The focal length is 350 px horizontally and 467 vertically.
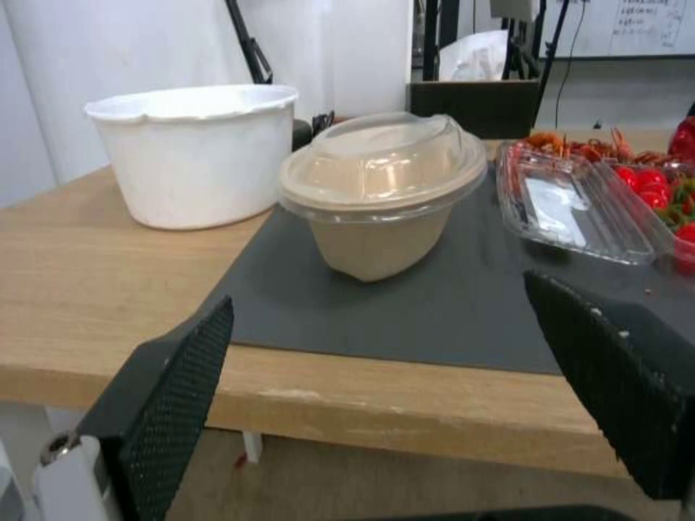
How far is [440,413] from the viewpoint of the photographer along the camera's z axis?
179 mm

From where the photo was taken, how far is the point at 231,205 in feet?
1.217

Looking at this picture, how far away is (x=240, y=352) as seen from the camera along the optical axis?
0.223 m

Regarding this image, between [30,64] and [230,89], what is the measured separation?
689mm

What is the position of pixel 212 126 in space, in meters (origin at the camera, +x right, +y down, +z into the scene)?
(-0.124, -0.094, 0.323)

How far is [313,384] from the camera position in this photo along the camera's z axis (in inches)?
7.82

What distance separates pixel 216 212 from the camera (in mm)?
366

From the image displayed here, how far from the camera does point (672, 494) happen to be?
6.9 centimetres

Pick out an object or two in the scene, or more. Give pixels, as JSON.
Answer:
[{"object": "clear domed lid", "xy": [384, 163]}]

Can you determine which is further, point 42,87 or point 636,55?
point 636,55

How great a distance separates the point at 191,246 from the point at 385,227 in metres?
0.209

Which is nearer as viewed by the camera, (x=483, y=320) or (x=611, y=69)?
(x=483, y=320)

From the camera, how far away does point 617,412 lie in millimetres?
78

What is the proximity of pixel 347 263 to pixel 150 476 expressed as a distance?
7.72 inches

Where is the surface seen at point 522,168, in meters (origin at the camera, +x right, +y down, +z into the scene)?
(0.201, -0.081, 0.402)

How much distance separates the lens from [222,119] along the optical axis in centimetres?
32.3

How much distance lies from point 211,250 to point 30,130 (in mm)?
824

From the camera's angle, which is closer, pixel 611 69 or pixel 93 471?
pixel 93 471
